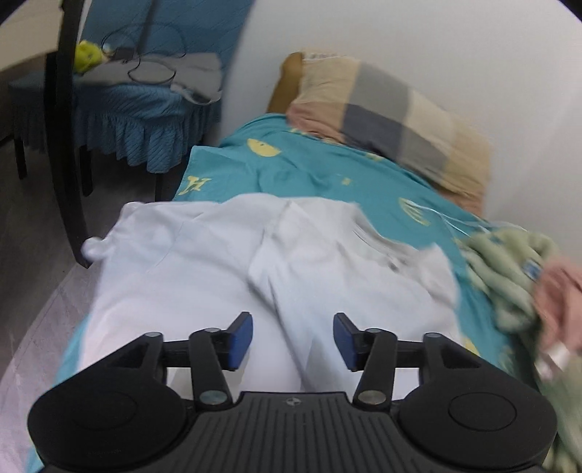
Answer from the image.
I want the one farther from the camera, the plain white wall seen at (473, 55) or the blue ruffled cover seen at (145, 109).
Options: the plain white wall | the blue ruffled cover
the plain white wall
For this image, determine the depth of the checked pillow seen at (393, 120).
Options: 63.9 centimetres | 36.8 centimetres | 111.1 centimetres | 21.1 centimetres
63.9 centimetres
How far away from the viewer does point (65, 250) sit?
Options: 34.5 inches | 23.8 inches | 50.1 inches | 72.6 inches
23.8 inches
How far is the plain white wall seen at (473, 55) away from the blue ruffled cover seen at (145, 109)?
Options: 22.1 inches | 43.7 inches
43.7 inches
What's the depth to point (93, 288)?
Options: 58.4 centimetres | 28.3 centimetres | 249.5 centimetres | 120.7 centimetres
58.4 centimetres
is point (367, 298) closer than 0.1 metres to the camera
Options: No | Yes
No
